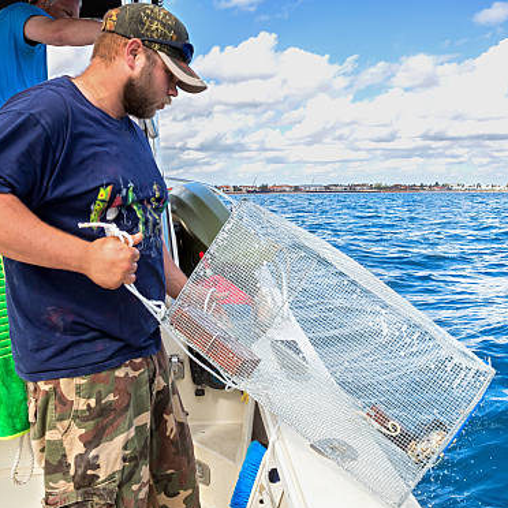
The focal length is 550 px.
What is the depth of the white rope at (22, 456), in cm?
215.4
